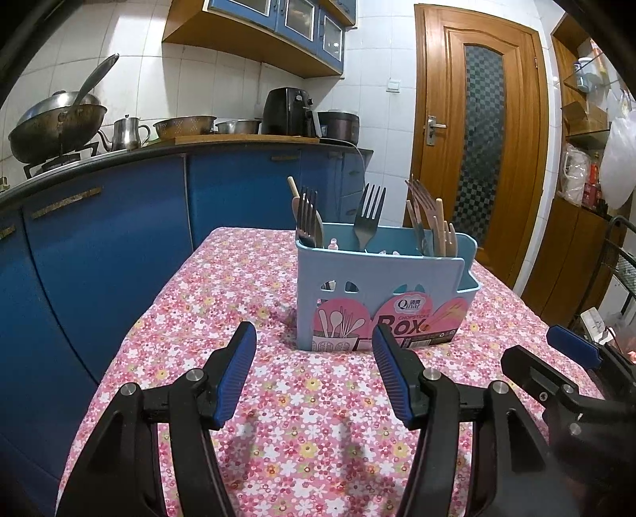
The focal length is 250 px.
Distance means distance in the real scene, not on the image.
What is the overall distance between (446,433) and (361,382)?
0.511ft

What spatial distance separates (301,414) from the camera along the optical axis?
163 mm

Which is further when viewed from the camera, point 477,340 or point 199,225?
point 199,225

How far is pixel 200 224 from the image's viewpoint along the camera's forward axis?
1.789ft

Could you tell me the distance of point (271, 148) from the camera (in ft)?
2.237

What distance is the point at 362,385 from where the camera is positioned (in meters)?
0.191

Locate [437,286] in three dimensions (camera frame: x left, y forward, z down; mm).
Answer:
(-106, 198, 18)

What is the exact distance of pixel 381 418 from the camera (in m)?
0.160

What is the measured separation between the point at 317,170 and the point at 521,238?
4.222ft

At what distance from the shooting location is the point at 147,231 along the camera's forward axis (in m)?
0.417

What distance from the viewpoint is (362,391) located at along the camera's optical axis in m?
0.184

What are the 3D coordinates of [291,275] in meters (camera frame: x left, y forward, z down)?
(0.037, 0.353, 0.015)

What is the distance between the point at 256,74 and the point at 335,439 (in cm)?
153.3

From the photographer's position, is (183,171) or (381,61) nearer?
(183,171)

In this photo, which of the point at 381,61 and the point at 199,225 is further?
the point at 381,61

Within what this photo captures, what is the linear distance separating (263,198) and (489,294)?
65.2 cm

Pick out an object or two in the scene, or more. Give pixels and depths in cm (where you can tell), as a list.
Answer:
- light blue utensil box (382,286): 19.5 cm
- air fryer (288,111): 97.2 cm
- table (223,310): 26.8 cm
- wok (56,123)

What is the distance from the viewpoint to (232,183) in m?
0.596
